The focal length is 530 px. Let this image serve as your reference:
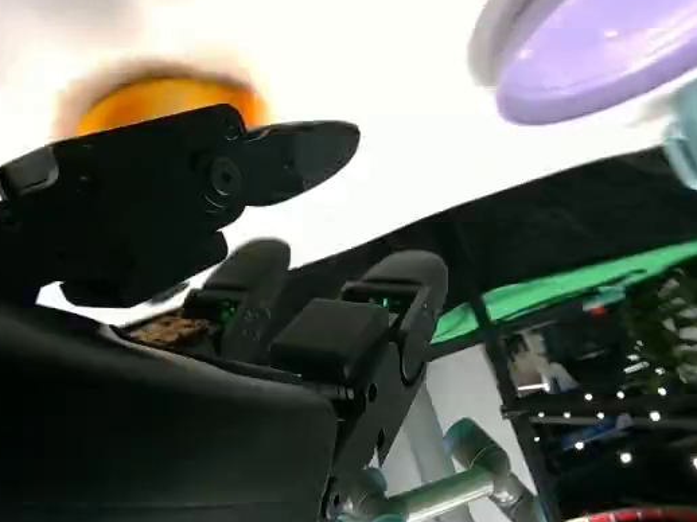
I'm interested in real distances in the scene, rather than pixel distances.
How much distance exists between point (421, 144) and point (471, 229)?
546 mm

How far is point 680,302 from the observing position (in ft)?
12.01

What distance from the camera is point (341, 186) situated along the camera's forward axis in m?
0.42

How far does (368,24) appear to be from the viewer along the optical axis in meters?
0.24

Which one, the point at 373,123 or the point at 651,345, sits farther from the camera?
the point at 651,345

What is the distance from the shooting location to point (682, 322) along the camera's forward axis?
3.71 metres

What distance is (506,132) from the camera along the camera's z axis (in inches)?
16.68

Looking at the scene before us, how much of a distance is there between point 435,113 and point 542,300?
75.7cm

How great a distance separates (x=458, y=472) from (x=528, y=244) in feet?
2.22

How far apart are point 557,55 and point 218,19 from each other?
0.680ft

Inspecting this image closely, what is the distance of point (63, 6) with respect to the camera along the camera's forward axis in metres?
0.18

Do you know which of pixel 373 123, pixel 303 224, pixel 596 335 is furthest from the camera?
pixel 596 335

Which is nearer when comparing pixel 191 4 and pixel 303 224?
pixel 191 4

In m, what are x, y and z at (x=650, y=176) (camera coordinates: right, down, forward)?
(0.542, -0.151, 0.945)

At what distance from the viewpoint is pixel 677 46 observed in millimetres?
345

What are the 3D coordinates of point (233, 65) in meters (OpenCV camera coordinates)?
(-0.052, -0.089, 0.241)

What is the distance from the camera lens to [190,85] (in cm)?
23.7

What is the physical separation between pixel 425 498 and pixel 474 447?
8.65 inches

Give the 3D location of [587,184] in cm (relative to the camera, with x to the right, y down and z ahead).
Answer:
(42.7, -13.6, 94.3)

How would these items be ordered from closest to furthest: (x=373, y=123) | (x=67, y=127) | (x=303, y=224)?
(x=67, y=127) → (x=373, y=123) → (x=303, y=224)

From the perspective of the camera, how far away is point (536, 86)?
33.9 cm

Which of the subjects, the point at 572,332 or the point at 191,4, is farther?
the point at 572,332

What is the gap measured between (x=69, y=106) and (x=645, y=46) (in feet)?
1.12
